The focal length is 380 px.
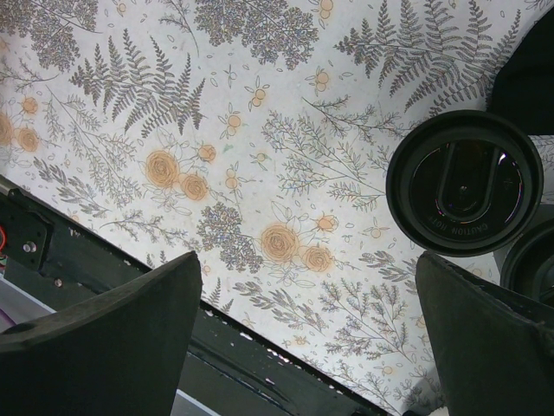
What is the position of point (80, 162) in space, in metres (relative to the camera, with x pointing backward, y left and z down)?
(-0.439, 0.219, -0.051)

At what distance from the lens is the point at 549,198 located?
0.964 feet

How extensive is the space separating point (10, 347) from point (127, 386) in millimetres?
40

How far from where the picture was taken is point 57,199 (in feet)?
1.51

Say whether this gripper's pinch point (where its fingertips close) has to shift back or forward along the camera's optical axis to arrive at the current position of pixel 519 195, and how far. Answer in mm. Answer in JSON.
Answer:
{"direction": "forward", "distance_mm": 49}

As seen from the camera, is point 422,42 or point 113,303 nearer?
point 113,303

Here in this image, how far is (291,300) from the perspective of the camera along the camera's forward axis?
394 mm

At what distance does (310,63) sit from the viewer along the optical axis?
333mm

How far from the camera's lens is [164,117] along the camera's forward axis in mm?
392

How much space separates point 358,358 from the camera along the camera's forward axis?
38.5 centimetres

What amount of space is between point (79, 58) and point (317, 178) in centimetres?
28.0

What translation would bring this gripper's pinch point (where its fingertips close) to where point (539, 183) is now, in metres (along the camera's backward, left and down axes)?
(-0.048, -0.135, -0.034)

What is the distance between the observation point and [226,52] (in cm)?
35.6

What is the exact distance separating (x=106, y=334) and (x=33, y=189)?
46.4 centimetres

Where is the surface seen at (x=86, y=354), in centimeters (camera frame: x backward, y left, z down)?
(-7.7, 3.8, 2.9)

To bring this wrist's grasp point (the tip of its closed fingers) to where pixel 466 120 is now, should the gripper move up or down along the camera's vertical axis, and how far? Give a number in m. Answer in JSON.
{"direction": "up", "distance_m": 0.069}

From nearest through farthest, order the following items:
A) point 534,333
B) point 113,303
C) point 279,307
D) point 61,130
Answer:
point 534,333 → point 113,303 → point 279,307 → point 61,130

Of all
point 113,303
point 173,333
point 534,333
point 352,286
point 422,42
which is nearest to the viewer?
point 534,333

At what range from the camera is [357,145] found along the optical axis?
33.6cm

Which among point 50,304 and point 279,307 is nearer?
point 279,307

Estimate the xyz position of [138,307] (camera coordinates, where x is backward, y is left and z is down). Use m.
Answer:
(-0.098, 0.035, 0.025)

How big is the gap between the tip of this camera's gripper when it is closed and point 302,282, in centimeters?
24.4

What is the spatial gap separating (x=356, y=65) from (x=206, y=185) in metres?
0.19

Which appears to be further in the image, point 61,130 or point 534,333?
point 61,130

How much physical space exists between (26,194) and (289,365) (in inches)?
14.87

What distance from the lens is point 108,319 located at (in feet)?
0.28

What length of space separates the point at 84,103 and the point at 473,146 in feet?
1.28
